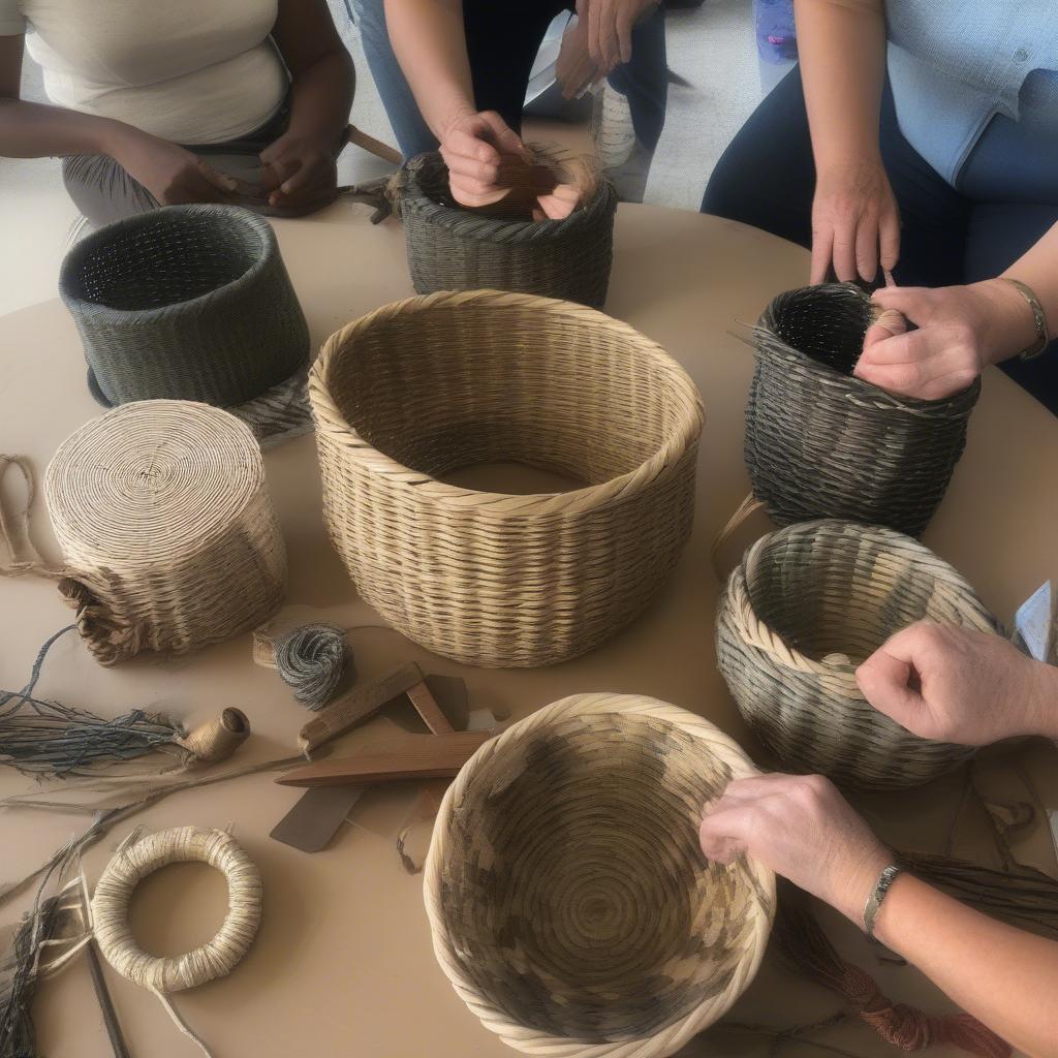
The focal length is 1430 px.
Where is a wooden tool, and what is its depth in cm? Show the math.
Position in the image: (395, 760)
Edges: (278, 782), (490, 738)
Apparent size = sqrt((490 - 278)**2 + (782 - 738)**2) = 217 px
Real size ~ 15.3 cm
Distance from the camera = focal length * real size / apparent size = 1430 * 15.3 / 217 = 100.8 cm
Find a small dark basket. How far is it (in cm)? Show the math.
Position in the image: (842, 422)
Edges: (766, 309), (921, 533)
Apparent size = sqrt((921 - 766)**2 + (533 - 309)**2) = 272 px
Real size ~ 20.8 cm
Distance from the camera = focal length * real size / apparent size = 1430 * 20.8 / 272 = 109.4 cm
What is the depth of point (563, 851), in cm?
102.7
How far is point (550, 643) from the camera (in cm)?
106.7
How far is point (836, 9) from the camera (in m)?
1.309
